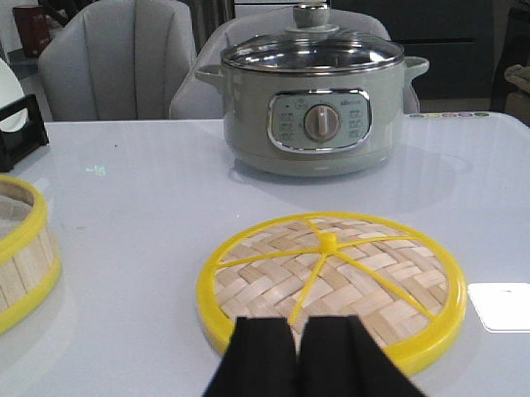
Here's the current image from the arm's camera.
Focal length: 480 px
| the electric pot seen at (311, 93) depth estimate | 537 mm |
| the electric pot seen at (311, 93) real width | 257 mm |
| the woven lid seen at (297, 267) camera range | 379 mm |
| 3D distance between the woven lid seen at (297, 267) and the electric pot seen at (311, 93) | 240 mm |
